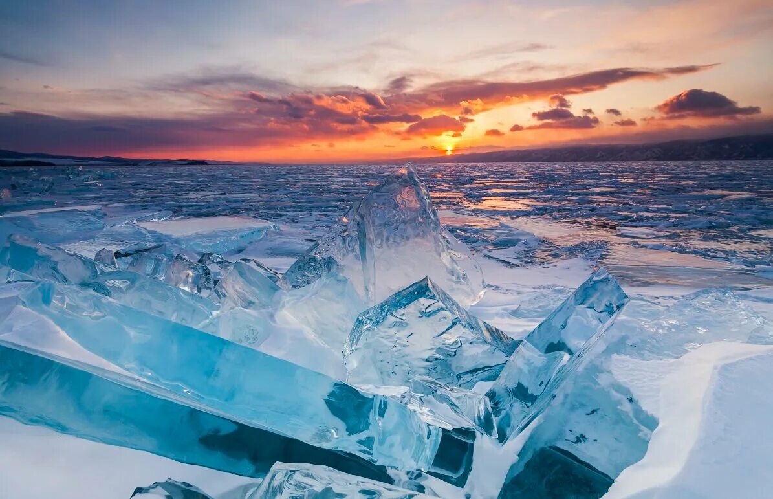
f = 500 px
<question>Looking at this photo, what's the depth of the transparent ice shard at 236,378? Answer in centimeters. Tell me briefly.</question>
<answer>The depth is 108.3 centimeters.</answer>
